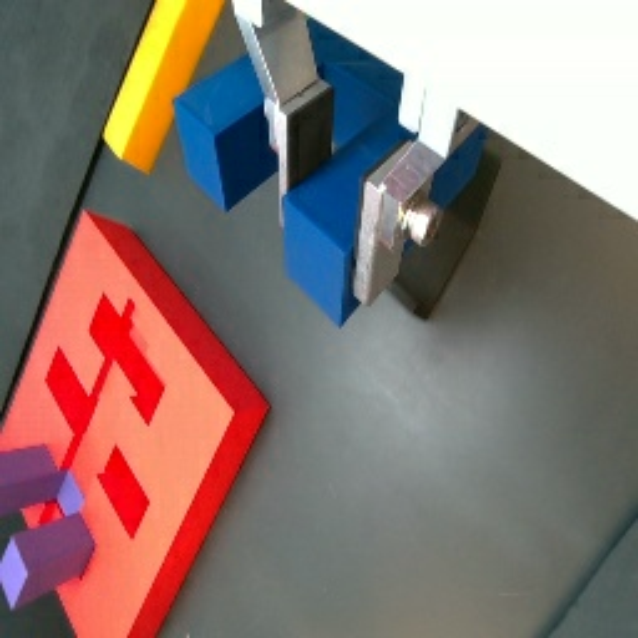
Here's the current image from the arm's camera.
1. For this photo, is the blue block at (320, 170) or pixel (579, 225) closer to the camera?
the blue block at (320, 170)
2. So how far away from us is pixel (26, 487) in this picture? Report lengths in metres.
0.350m
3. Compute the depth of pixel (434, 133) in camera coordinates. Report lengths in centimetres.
10.4cm
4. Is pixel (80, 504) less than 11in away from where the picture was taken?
no
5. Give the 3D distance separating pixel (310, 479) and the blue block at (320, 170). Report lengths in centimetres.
21.4cm
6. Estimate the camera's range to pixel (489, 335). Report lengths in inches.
10.4in
